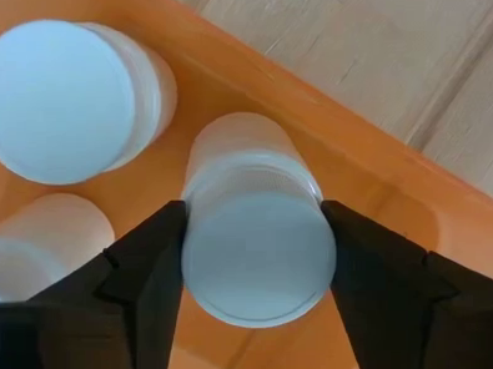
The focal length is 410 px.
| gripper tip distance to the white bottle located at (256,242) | 0.018 m |
